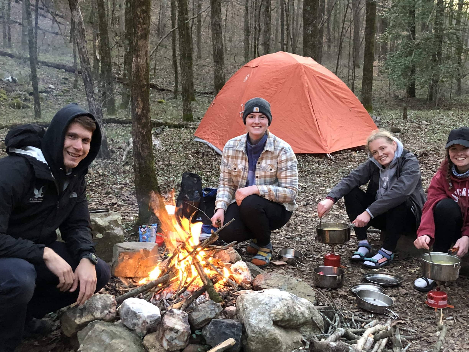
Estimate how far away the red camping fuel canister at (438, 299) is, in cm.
351.8
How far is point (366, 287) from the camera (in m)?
3.729
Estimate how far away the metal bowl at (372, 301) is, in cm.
354.7
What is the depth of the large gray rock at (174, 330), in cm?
274.0
